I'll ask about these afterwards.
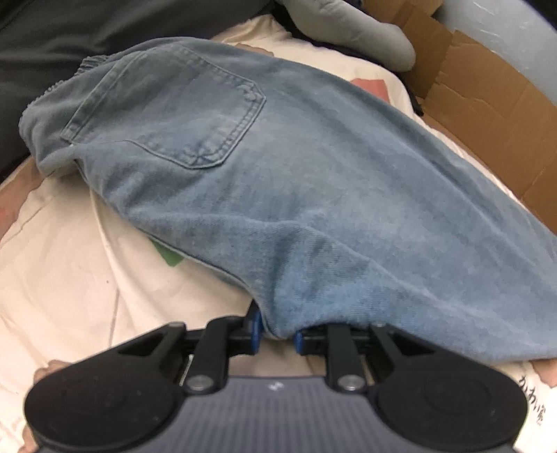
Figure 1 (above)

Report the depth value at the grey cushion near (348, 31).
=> 0.252 m
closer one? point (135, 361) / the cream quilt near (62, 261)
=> point (135, 361)
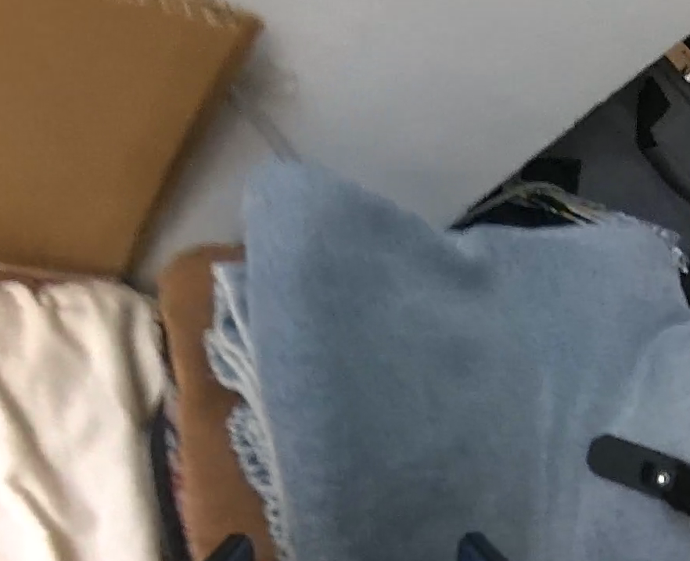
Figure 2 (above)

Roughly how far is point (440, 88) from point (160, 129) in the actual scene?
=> 0.144 m
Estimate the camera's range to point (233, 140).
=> 0.297 m
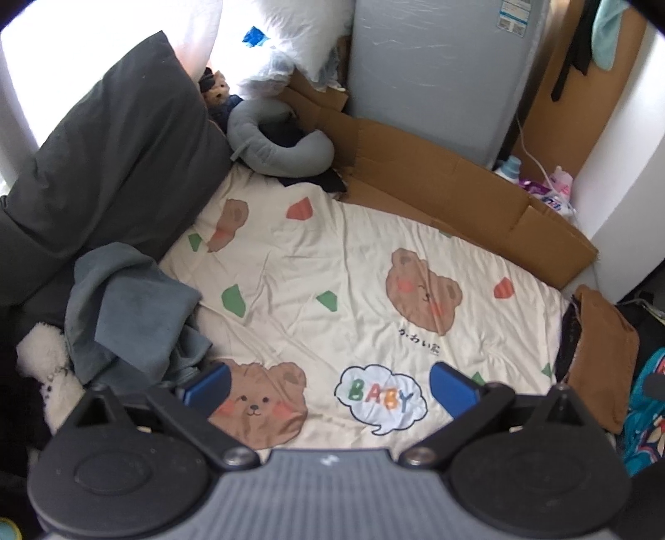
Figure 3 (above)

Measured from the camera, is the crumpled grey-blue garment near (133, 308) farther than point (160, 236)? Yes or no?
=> no
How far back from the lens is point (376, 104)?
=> 0.710 m
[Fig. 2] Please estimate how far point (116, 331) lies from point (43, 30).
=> 0.171 m
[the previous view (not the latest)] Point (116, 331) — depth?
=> 0.300 m
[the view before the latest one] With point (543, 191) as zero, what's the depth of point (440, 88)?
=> -0.255 m
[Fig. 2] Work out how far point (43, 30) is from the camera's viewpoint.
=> 0.184 m
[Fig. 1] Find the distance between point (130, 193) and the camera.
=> 0.135 m
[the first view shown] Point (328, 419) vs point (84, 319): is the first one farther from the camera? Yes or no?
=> no
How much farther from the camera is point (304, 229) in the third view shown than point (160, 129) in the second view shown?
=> 0.490 m
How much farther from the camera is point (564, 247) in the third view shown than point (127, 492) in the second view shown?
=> 0.361 m
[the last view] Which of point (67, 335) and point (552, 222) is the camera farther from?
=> point (552, 222)
